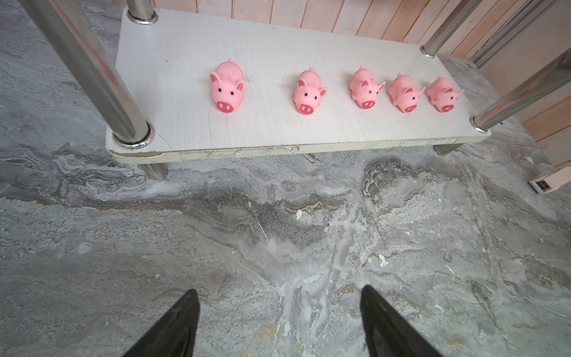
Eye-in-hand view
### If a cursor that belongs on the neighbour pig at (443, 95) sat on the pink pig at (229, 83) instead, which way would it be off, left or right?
left

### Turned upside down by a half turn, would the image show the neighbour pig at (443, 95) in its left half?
yes

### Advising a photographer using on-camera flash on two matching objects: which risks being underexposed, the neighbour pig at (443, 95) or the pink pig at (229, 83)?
the neighbour pig

